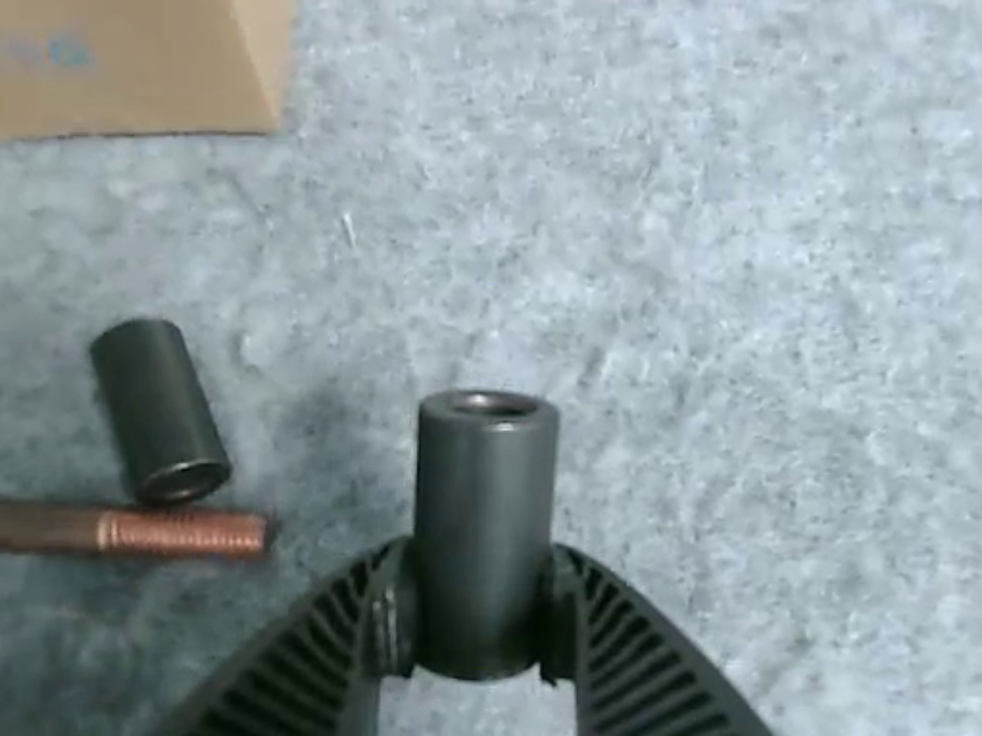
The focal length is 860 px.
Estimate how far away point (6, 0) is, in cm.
16.3
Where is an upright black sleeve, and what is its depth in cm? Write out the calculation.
Position in the image: (487, 506)
Edges: (477, 681), (489, 391)
Size in pixels = √((489 − 477)² + (681 − 391)²) = 290 px
True size ≈ 4.0 cm
Distance = focal length × true size ÷ size in pixels = 860 × 4.0 ÷ 290 = 11.9 cm
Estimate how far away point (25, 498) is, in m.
0.172
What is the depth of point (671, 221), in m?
0.198
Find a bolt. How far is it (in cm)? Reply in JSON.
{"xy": [91, 527], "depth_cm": 16.4}
